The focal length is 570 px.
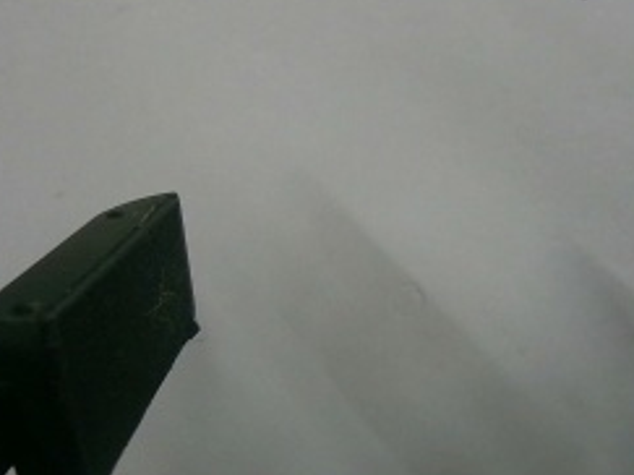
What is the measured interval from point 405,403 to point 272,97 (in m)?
0.083

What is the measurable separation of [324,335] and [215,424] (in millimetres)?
28

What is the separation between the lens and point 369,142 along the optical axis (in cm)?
13.6

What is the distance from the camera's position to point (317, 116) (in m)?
0.142

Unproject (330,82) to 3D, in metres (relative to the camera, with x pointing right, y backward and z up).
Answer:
(0.004, -0.145, 0.040)

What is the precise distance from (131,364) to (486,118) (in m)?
0.093

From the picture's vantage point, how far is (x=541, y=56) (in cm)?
13.3

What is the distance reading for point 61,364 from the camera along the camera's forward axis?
66 mm

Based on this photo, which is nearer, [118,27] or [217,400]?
[217,400]

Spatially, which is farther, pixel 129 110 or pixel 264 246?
pixel 129 110

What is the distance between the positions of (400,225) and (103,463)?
0.246 feet

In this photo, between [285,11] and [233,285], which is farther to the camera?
[285,11]

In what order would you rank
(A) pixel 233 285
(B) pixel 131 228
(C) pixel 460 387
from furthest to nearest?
1. (A) pixel 233 285
2. (C) pixel 460 387
3. (B) pixel 131 228

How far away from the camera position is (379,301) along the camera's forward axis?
0.120m

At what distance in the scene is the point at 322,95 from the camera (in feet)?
0.473

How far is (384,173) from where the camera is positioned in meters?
0.132

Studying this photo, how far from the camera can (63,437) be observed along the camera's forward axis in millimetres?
69

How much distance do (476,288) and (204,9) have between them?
0.365ft

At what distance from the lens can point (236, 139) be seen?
146 mm

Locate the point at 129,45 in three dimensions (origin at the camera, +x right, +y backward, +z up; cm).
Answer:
(-5.2, -16.7, 5.4)

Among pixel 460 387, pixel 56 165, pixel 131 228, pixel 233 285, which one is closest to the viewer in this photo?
pixel 131 228

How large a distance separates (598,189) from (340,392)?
2.76 inches

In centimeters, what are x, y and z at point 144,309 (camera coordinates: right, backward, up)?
(-2.4, -8.4, -1.0)
